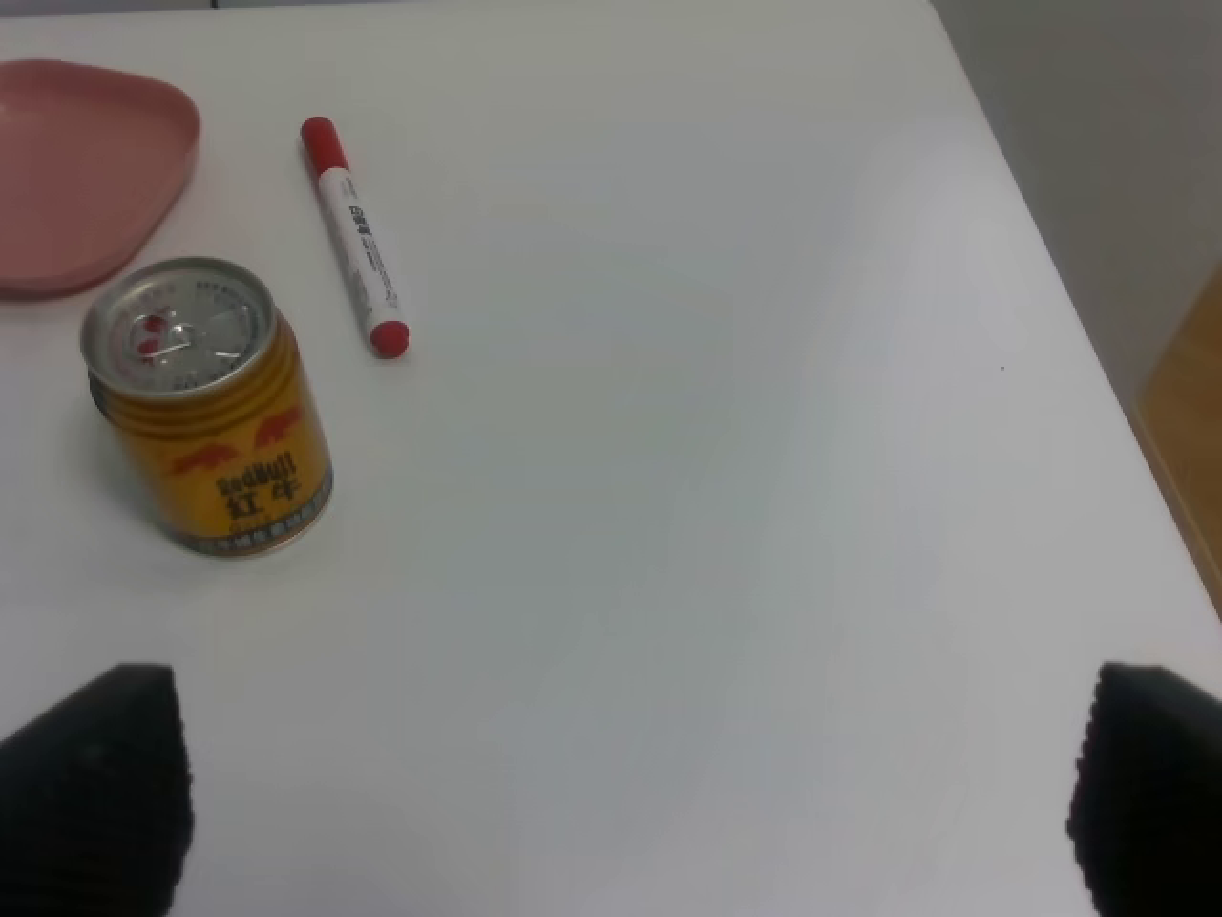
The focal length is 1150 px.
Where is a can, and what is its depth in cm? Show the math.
Position in the image: (188, 344)
Edges: (139, 272), (291, 537)
Size in pixels = sqrt((291 - 139)**2 + (537 - 272)**2) = 305 px
True size ~ 10.6 cm
Depth = focal length * true size / size in pixels = 1150 * 10.6 / 305 = 40.0 cm
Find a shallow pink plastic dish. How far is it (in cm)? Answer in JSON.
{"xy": [100, 144], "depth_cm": 54.5}
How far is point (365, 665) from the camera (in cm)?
39.8
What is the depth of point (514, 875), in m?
0.36
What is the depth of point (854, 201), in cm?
54.8
